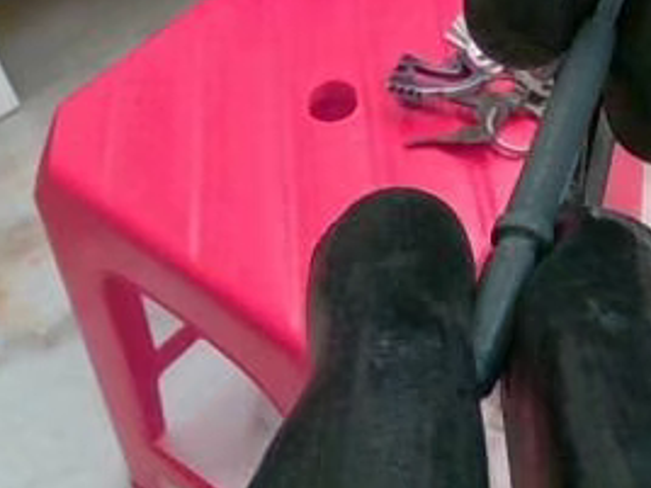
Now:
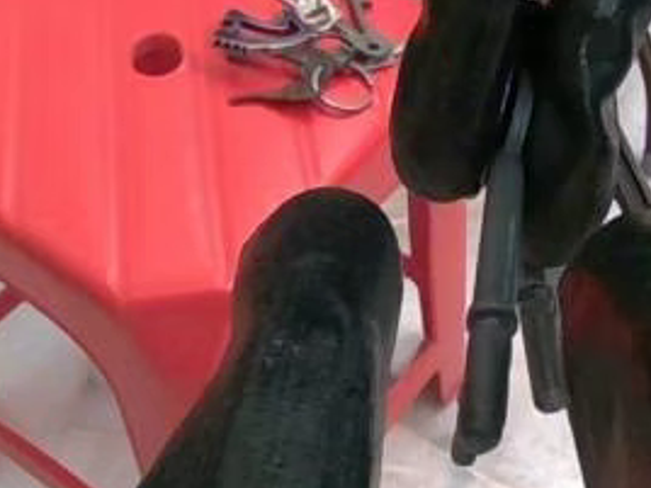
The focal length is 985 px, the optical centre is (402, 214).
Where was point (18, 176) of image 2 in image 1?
[201, 220]
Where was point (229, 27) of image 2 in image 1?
[403, 72]
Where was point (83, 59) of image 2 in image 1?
[261, 106]
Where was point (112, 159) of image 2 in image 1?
[290, 202]
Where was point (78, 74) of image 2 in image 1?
[256, 120]
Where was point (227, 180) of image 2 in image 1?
hidden
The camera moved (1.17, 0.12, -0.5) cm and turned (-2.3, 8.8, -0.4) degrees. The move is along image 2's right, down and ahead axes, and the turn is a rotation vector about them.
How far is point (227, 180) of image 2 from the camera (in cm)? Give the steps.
Match in image 1: hidden, so can't triangulate
Depth ≈ 49.3 cm
